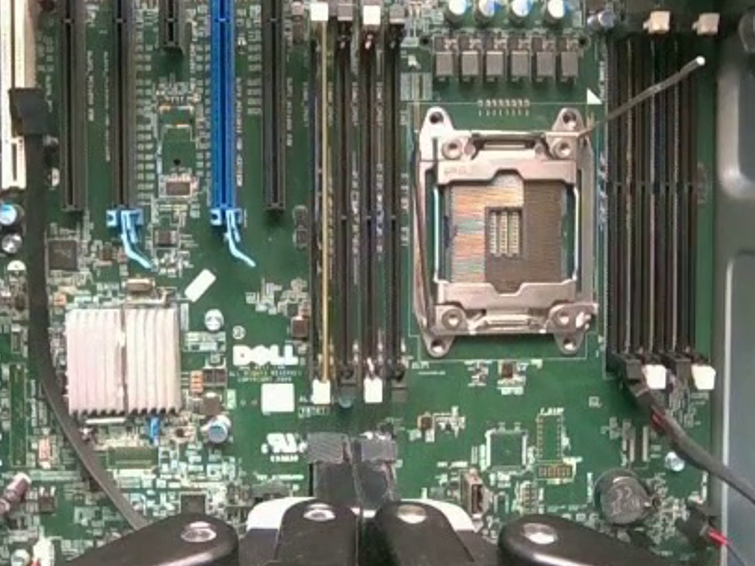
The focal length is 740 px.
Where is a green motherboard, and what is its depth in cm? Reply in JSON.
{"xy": [252, 237], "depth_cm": 30.7}
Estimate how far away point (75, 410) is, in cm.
29.7
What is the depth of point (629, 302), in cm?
31.2
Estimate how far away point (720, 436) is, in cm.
31.2
